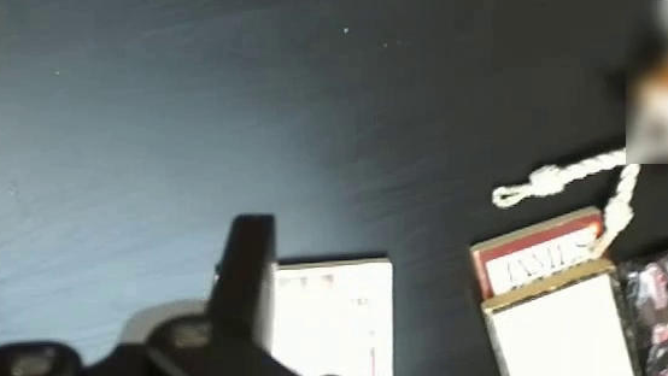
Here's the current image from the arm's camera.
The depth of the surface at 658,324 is seventy-two centimetres.
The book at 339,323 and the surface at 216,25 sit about twenty-five centimetres from each other.
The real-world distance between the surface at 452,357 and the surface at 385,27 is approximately twenty-eight centimetres.
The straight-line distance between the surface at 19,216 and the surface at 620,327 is forty-seven centimetres.
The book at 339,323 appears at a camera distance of seventy centimetres.
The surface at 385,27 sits sixty-four centimetres from the camera.
